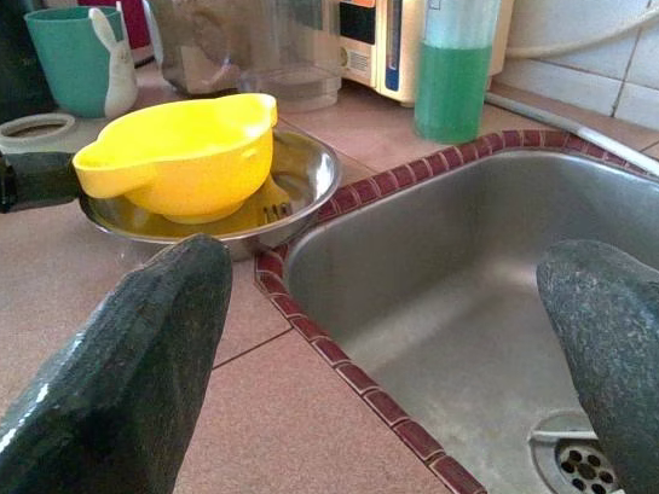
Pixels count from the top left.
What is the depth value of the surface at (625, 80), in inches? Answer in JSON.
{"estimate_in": 17.3}
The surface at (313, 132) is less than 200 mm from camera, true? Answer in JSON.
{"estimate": false}
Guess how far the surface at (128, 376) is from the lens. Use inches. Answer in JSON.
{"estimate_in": 2.4}
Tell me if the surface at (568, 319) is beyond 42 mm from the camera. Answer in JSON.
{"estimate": true}
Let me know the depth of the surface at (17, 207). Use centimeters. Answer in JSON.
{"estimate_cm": 25.9}
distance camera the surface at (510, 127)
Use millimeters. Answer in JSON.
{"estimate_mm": 445}
